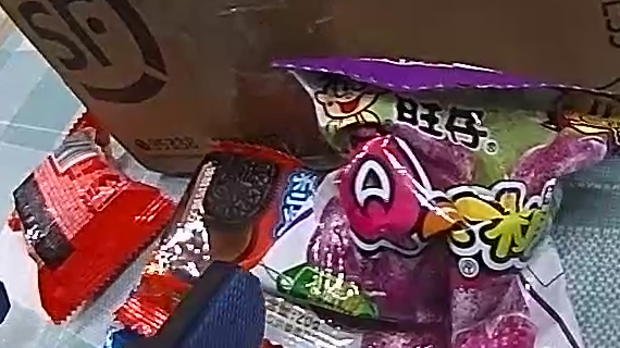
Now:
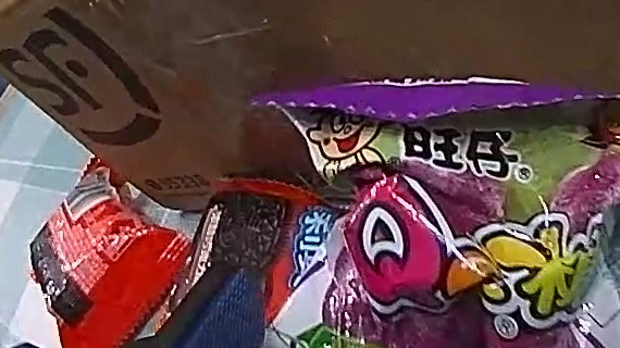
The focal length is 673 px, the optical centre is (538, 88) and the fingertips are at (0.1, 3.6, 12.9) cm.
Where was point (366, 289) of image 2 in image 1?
[350, 231]
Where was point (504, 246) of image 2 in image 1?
[470, 204]
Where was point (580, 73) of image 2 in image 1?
[543, 68]
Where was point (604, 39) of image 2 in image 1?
[567, 41]
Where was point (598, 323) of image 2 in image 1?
[542, 283]
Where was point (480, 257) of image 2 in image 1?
[451, 208]
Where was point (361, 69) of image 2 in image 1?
[360, 48]
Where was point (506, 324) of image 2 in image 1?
[469, 265]
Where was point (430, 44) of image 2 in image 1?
[415, 34]
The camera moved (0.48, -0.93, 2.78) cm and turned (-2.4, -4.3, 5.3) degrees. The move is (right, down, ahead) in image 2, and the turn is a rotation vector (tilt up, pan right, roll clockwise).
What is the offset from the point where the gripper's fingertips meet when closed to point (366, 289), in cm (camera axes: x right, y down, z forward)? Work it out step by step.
In image 1: (350, 231)
Lens distortion: noticeable, but triangulation still works here
Corrected for the turn = (350, 231) rotated by (2.4, 4.3, -5.3) degrees = (417, 214)
Parallax in y = 214 - 289 = -75 px
Pixels from centre = 214 - 88 = 126 px
Depth = (focal length · move down - pixels from centre · move ahead) / parallax = (673 · (-0.93) - 126 · 2.78) / (-75) = (-625.89 - 350.28) / (-75) = -976.17 / (-75) = 13.0 cm
Right of the camera ≈ -3.5 cm
Down from the camera ≈ 4.1 cm
From the fingertips = (right, down, depth) - fingertips = (-3.5, 4.1, 13.0) - (0.1, 3.6, 12.9) = (-3.6, 0.5, 0.1) cm
Between the fingers? maybe
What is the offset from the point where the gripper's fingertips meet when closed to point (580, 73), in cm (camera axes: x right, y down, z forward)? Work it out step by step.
In image 1: (543, 68)
Lens distortion: small
Corrected for the turn = (543, 68) rotated by (2.4, 4.3, -5.3) degrees = (590, 37)
Parallax in y = 37 - 73 = -36 px
Pixels from centre = 37 - 88 = -51 px
Depth = (focal length · move down - pixels from centre · move ahead) / parallax = (673 · (-0.93) - (-51) · 2.78) / (-36) = (-625.89 - (-141.78)) / (-36) = -484.11 / (-36) = 13.4 cm
Right of the camera = (x - centre x) · depth / focal length = (580 - 538) · 13.4 / 673 = 0.8 cm
Down from the camera = (y - centre y) · depth / focal length = (73 - 88) · 13.4 / 673 = -0.3 cm
From the fingertips = (right, down, depth) - fingertips = (0.8, -0.3, 13.4) - (0.1, 3.6, 12.9) = (0.7, -3.9, 0.5) cm
Between the fingers? no
